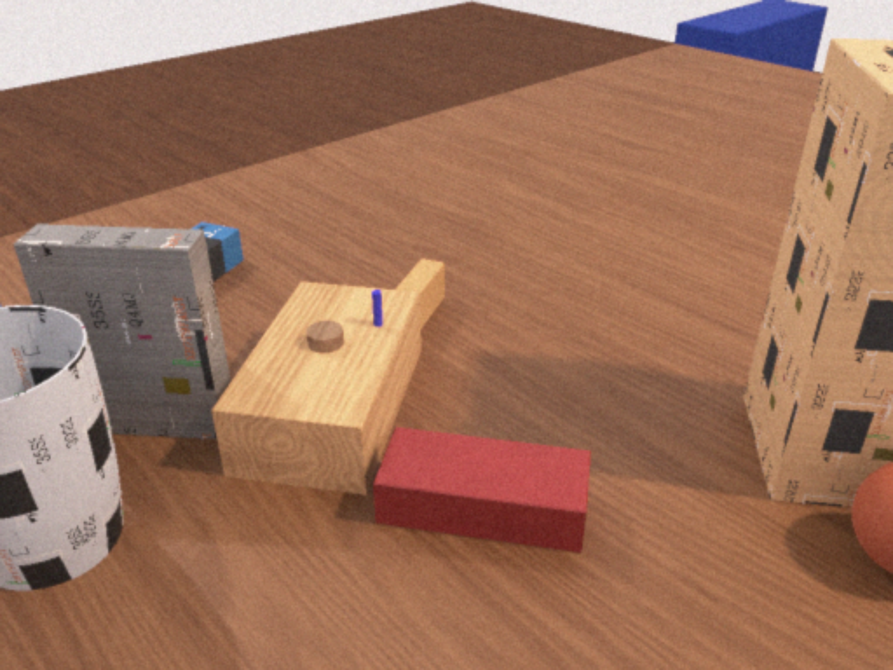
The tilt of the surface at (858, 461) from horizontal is 90 degrees.
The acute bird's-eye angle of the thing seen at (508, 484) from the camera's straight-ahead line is 79 degrees.
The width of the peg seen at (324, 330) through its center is 2 centimetres.
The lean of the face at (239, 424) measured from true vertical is 0 degrees.
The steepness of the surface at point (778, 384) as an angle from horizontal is 90 degrees.
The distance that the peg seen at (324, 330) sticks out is 1 centimetre.
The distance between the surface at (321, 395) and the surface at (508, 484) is 11 centimetres.
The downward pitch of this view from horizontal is 33 degrees.
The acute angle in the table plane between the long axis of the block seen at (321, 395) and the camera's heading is 11 degrees.
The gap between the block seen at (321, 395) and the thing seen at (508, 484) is 1 centimetre.
